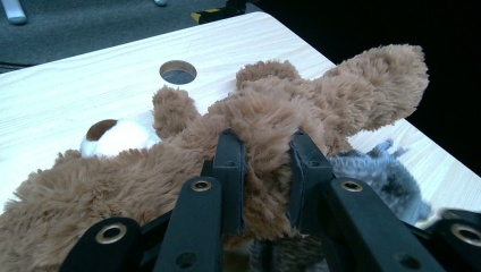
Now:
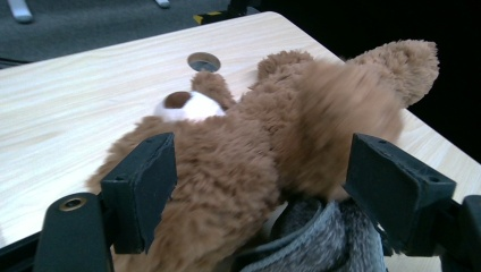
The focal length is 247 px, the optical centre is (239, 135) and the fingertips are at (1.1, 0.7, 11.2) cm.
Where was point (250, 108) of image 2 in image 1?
[196, 133]
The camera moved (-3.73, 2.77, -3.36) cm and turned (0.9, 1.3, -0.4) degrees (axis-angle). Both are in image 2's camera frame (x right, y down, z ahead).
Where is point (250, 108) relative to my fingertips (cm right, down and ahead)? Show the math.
Match in image 1: (196, 133)
Lens distortion: small
Corrected for the turn = (196, 133) rotated by (-0.9, -1.3, 0.4) degrees = (190, 137)
Shift in x = 190 - 250 = -60 px
Pixels from centre = 190 - 239 = -49 px
Depth = (focal length × move right - pixels from centre × move ahead) / shift = (247 × (-3.73) - (-49) × (-3.36)) / (-60) = (-921.31 - 164.64) / (-60) = -1085.95 / (-60) = 18.1 cm
Right of the camera = (x - centre x) × depth / focal length = (250 - 239) × 18.1 / 247 = 0.8 cm
Down from the camera = (y - centre y) × depth / focal length = (108 - 135) × 18.1 / 247 = -2.0 cm
From the fingertips = (right, down, depth) - fingertips = (0.8, -2.0, 18.1) - (1.1, 0.7, 11.2) = (-0.3, -2.7, 6.9) cm
Between the fingers? no
